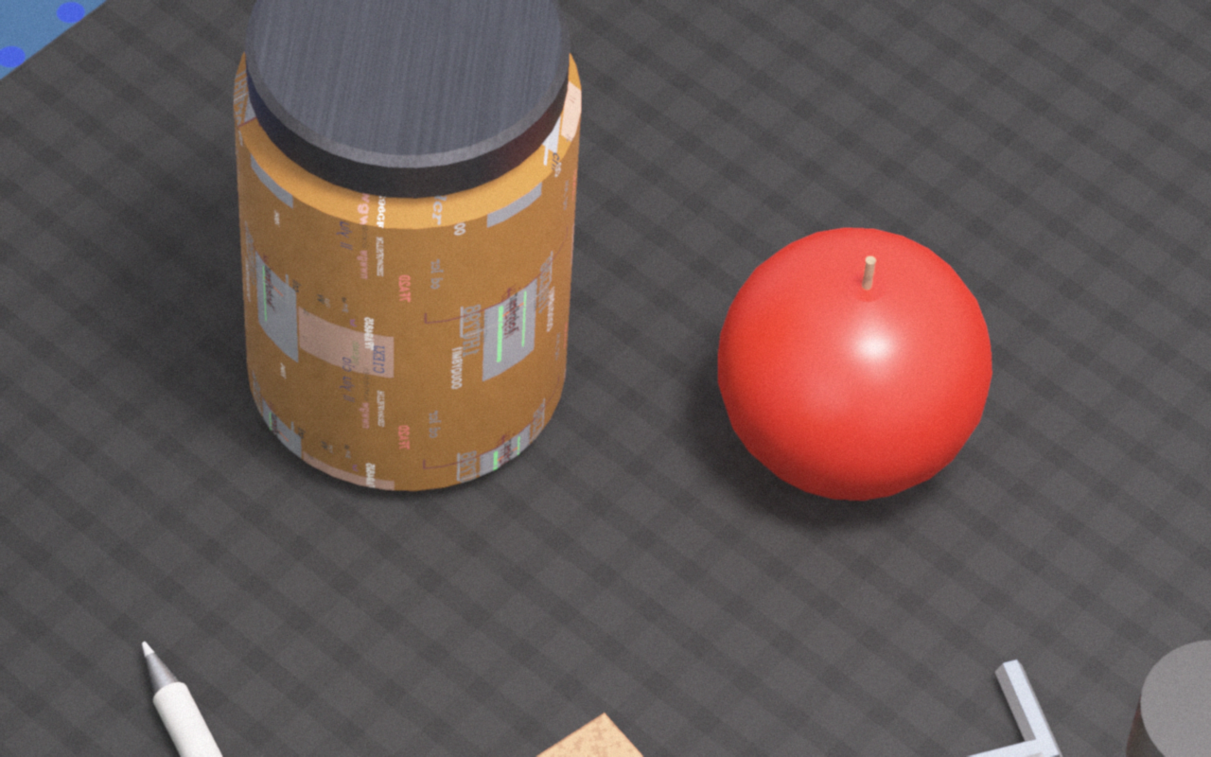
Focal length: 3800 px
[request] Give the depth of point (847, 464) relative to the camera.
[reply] 93.8 cm
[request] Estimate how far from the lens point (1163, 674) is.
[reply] 67.2 cm
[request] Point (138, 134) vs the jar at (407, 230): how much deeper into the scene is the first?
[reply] 15.8 cm
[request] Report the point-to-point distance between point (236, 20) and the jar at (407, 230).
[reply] 20.4 cm
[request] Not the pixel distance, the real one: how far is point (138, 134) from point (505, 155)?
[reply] 19.3 cm
